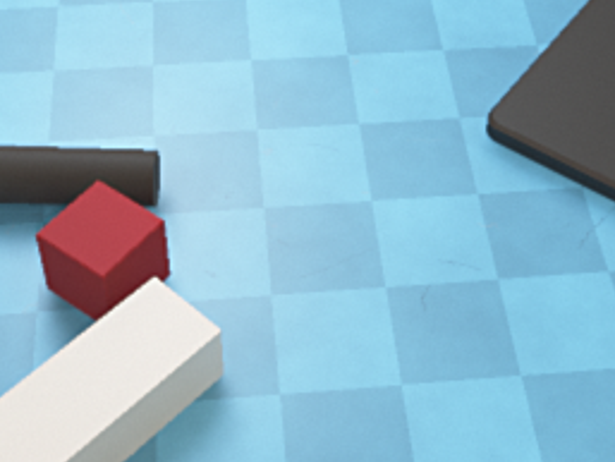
Let me know whether the block at (75, 420) is farther from the camera than 20 cm.
Options: No | Yes
Answer:
Yes
I'd like the distance from the camera to the cube at (101, 250).
Options: 50 cm | 77 cm
Answer:
50 cm
By how much does the camera's distance to the spot at pixel (135, 65) exceed its distance to the spot at pixel (61, 436)?
Options: 8 cm | 31 cm | 16 cm
Answer:
16 cm
Is the separation between the spot at pixel (123, 434) and the camera under 60 cm?
Options: No | Yes
Answer:
Yes
From the camera, how far is the spot at pixel (120, 278)?
Options: 109 cm | 50 cm
Answer:
50 cm
How far back from the lens is the spot at pixel (22, 314)?
Options: 96 cm | 53 cm | 29 cm | 175 cm
Answer:
53 cm
